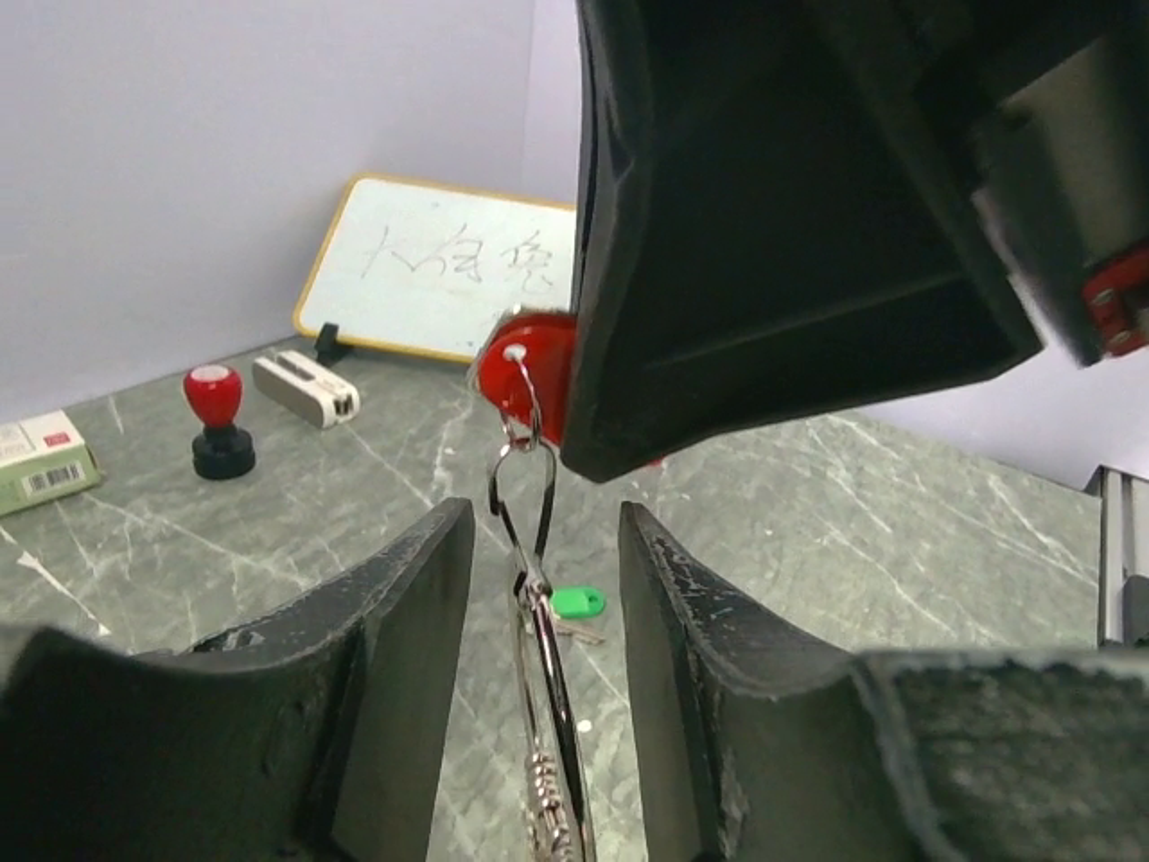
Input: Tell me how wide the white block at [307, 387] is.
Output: Approximately 4.4 cm.
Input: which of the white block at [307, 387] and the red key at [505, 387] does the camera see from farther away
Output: The white block.
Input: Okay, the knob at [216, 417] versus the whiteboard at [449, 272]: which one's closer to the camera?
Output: The knob.
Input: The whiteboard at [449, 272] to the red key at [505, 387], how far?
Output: Approximately 59.8 cm.
